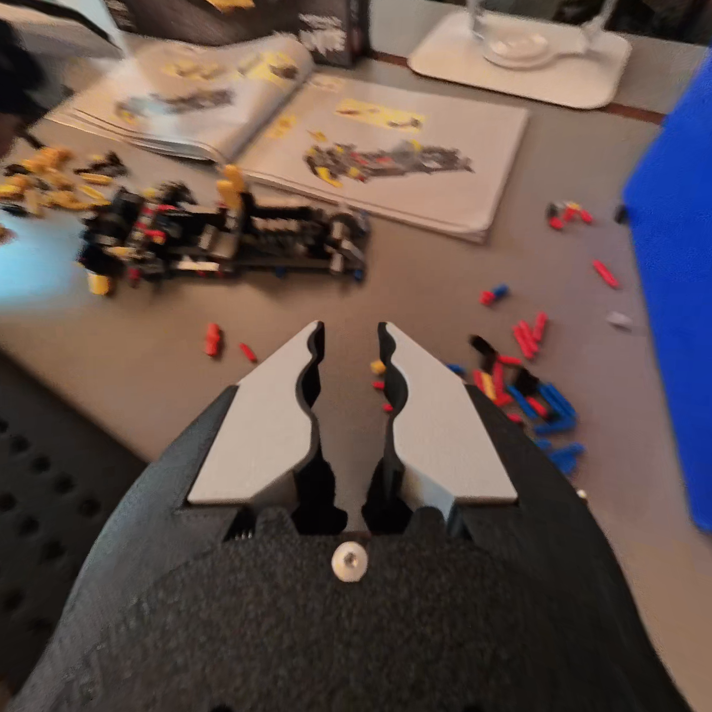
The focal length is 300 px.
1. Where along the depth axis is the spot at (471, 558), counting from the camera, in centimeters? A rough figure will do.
5 centimeters.
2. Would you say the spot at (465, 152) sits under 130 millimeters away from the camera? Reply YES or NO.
NO.
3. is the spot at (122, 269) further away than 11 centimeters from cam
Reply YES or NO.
YES.
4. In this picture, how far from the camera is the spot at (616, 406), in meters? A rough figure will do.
0.19 meters.
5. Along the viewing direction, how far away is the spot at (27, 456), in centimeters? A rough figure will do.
18 centimeters.
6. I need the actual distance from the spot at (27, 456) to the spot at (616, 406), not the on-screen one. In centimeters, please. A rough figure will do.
36 centimeters.
